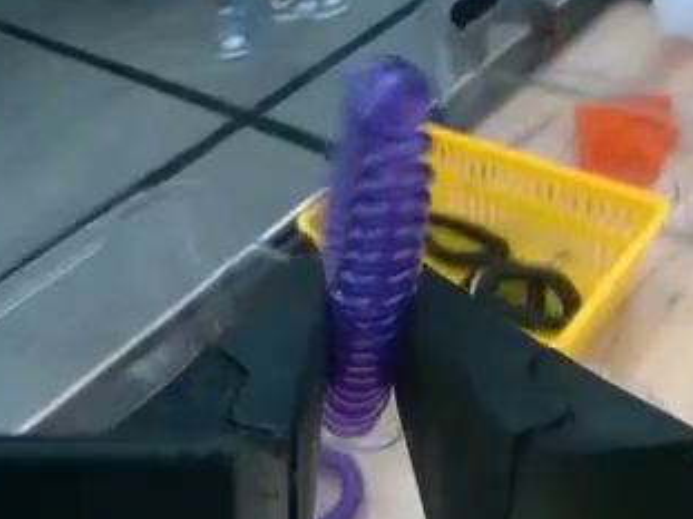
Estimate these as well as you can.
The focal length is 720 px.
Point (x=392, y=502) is 0.0 inches above the table.
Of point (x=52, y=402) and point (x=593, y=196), point (x=52, y=402) is lower.
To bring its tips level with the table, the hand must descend 8.6 inches.
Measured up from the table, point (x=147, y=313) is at 1.2 inches.
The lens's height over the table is 11.6 inches.
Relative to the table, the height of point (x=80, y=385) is 0.9 inches.
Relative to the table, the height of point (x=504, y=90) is 0.0 inches.
